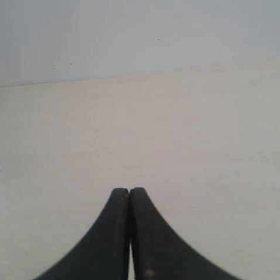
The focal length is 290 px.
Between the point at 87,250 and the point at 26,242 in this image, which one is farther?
the point at 26,242

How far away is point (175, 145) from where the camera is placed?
462mm

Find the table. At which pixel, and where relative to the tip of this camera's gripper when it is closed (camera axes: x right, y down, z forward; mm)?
(202,129), offset (111, -47, 373)

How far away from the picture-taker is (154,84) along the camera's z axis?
65.4 centimetres

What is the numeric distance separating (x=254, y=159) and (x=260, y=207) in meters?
0.091

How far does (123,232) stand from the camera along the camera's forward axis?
8.6 cm

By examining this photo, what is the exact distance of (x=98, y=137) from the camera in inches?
19.43

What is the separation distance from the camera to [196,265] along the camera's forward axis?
0.220 ft

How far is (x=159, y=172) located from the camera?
0.412 m

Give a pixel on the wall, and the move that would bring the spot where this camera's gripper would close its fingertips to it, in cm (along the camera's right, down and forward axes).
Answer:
[115, 35], offset (-5.1, -27.0, 53.1)

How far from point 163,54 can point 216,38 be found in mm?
126

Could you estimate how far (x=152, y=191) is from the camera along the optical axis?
384 mm

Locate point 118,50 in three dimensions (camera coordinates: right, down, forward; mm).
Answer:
(-50, -214, 673)

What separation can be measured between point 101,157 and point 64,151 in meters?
0.066

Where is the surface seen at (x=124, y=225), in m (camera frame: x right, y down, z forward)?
(-0.005, 0.026, 0.091)

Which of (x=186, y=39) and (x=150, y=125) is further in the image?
(x=186, y=39)

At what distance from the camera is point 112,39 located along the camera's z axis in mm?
657

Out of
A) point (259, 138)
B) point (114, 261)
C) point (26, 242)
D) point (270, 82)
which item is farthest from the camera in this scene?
point (270, 82)

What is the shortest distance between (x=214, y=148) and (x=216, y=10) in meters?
0.353
